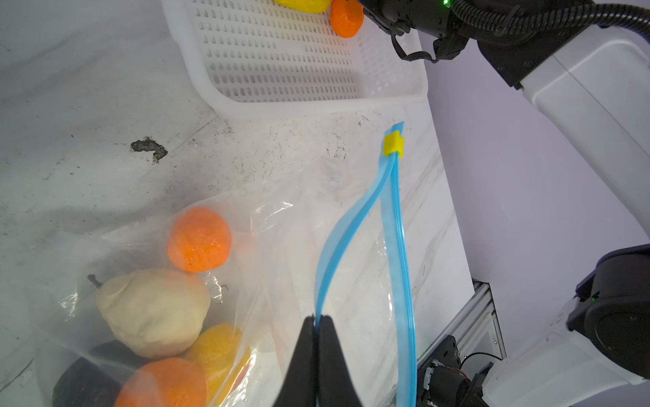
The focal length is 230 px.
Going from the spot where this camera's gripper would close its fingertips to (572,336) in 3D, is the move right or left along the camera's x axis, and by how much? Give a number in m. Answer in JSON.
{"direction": "right", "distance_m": 0.227}

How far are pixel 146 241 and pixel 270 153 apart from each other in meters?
0.172

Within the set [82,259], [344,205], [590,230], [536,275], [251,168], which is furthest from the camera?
[536,275]

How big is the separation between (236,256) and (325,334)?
22.9cm

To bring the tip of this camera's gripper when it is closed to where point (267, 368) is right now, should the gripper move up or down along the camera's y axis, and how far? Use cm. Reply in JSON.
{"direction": "down", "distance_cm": 14.7}

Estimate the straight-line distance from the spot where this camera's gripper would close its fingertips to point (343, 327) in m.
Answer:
0.296

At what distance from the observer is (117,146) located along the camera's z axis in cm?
23.3

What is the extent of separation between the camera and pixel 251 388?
0.904 feet

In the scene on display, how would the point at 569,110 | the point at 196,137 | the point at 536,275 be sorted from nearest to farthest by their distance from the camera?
the point at 569,110
the point at 196,137
the point at 536,275

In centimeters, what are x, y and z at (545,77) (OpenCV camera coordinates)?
(17.6, -8.9, 17.7)

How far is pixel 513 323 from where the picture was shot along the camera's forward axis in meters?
0.601

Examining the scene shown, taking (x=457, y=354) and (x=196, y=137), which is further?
(x=457, y=354)

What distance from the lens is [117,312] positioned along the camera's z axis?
0.177 meters

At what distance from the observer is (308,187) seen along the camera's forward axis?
0.349 m

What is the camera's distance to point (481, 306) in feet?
1.951

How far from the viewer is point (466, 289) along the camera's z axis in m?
0.563

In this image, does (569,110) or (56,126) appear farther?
(56,126)

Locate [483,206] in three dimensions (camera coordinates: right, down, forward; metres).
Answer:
(0.421, 0.014, 0.586)

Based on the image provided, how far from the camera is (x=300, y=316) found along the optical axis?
31.9 cm

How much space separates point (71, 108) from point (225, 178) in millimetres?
148

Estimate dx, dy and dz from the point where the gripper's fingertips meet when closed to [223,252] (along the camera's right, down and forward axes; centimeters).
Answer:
(-9.1, -0.5, 12.6)

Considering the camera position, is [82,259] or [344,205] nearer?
[82,259]

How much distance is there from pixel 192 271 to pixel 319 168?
0.222 m

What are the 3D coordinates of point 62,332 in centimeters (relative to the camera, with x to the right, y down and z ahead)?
(-22.4, 10.7, 19.9)

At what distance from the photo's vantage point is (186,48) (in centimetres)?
18.1

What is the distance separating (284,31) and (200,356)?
40.2 centimetres

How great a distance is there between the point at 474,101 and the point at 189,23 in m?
0.603
